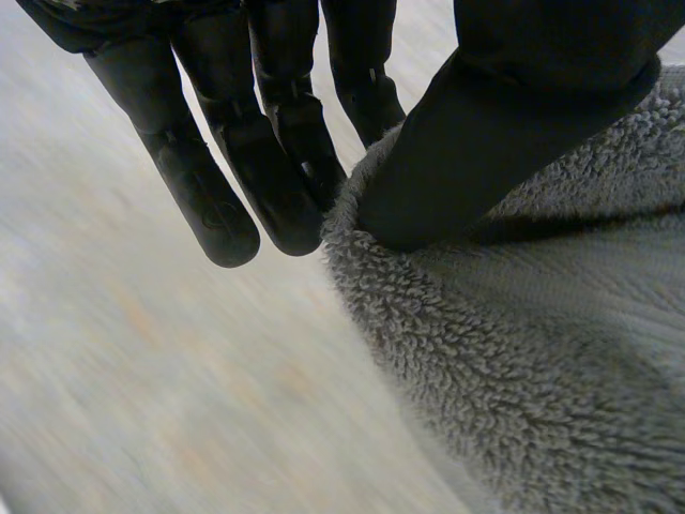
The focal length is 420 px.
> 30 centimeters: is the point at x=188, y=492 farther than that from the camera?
yes
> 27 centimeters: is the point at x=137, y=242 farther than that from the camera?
yes
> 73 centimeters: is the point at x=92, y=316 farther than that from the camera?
no
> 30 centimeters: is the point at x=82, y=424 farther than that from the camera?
yes
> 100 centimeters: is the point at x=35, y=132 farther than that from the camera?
no
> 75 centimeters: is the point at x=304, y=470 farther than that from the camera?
no
